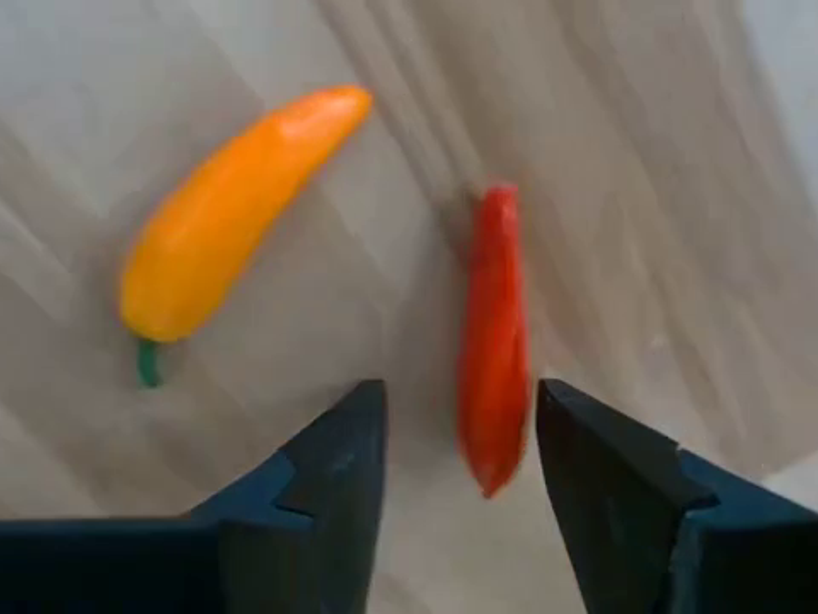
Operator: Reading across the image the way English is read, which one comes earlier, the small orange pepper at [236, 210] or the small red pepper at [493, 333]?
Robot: The small orange pepper.
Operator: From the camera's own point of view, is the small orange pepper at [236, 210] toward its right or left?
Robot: Left.
